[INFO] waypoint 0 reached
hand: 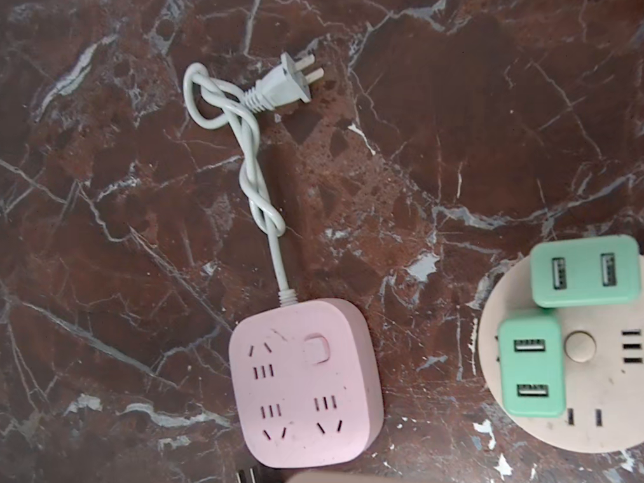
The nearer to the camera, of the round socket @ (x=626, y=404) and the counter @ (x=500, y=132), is the round socket.
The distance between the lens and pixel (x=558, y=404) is 16.4cm.
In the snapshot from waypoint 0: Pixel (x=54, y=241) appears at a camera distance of 44.5cm.
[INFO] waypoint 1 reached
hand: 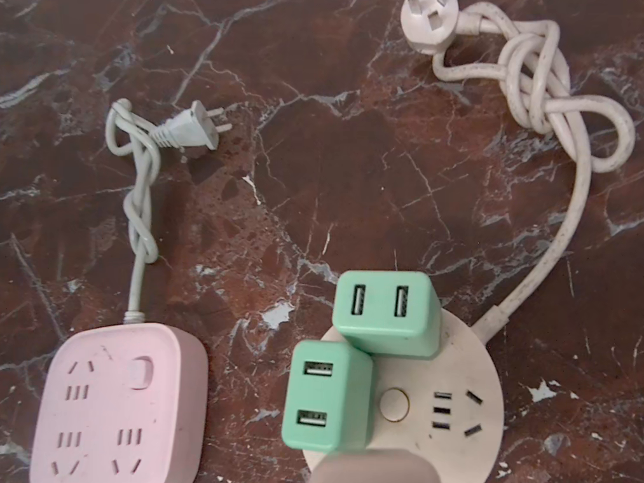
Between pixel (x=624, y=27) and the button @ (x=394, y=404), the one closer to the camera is the button @ (x=394, y=404).
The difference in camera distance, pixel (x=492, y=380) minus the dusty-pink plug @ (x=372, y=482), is 10.9cm.
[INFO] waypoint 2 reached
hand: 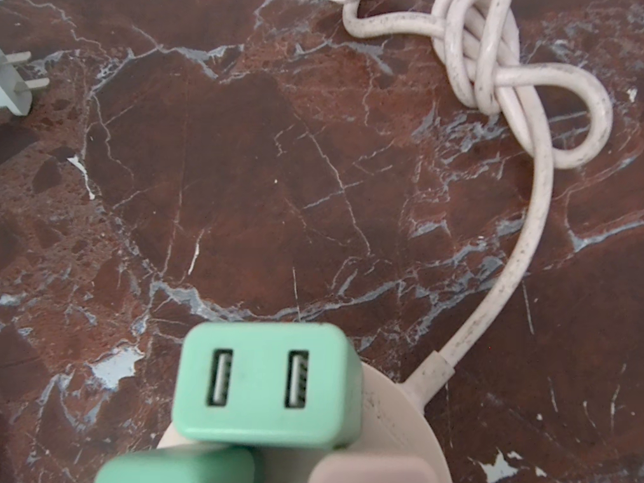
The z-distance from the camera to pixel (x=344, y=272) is 18.3cm.
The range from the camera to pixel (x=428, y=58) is 21.5cm.
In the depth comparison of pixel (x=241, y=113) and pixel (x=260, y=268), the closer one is pixel (x=260, y=268).
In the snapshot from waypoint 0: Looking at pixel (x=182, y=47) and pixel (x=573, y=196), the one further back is pixel (x=182, y=47).
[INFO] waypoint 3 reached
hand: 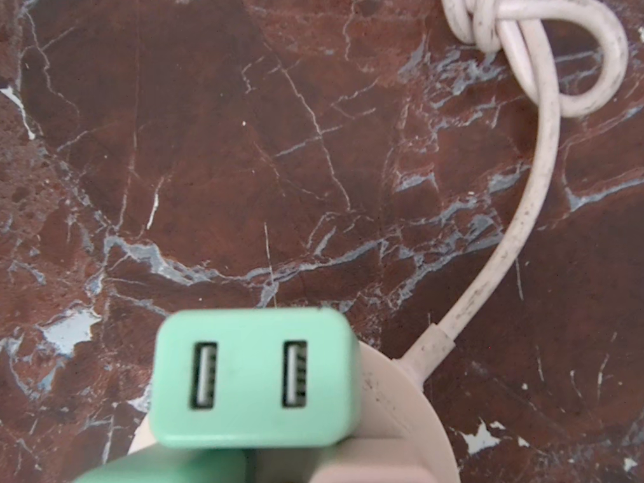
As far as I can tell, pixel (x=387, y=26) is 18.7cm from the camera.
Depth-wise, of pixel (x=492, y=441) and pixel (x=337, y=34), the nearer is pixel (x=492, y=441).
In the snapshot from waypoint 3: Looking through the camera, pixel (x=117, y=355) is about 16.8cm away.
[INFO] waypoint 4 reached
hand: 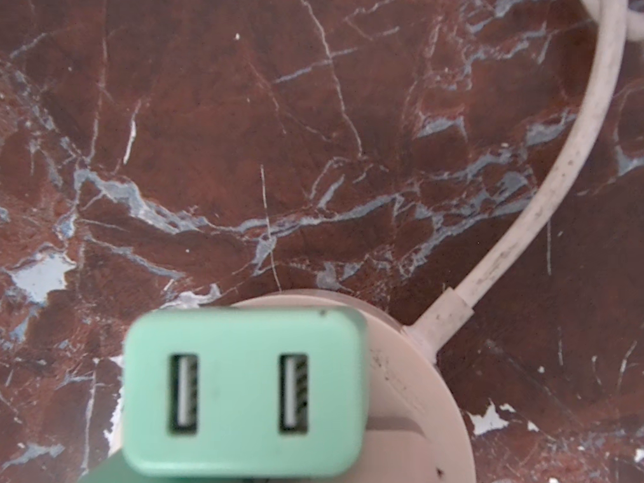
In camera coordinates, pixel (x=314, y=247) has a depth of 14.6cm.
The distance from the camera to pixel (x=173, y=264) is 15.2cm.
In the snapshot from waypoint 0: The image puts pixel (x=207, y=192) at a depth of 35.8cm.
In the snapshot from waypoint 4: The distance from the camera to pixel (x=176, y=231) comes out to 15.2cm.
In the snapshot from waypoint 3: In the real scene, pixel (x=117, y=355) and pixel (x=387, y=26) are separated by 16.3cm, point to point.
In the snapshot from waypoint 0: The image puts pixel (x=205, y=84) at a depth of 31.7cm.
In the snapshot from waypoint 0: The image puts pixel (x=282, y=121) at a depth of 32.6cm.
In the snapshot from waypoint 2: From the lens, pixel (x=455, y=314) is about 16.8cm away.
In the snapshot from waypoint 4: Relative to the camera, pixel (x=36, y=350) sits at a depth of 15.6cm.
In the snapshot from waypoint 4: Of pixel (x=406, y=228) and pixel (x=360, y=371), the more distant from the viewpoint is pixel (x=406, y=228).
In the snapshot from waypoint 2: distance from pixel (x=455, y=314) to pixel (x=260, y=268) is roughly 8.5cm
